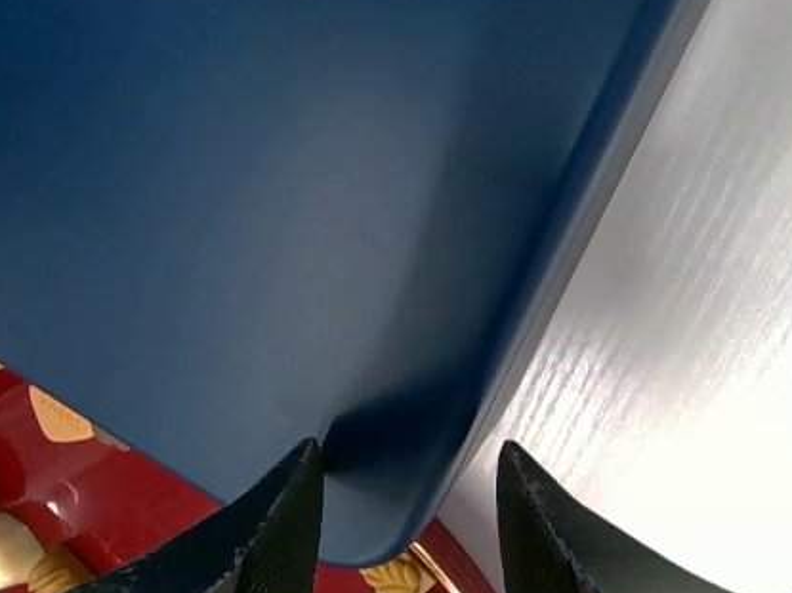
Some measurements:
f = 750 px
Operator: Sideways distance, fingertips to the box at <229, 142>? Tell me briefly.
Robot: 34 millimetres to the left.
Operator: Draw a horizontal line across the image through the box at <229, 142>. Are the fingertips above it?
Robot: No.
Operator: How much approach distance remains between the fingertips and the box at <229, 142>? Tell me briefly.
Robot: Close to 42 millimetres.
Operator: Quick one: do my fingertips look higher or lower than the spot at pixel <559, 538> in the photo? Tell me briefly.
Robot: In the photo, the fingertips appear higher than the spot at pixel <559, 538>.
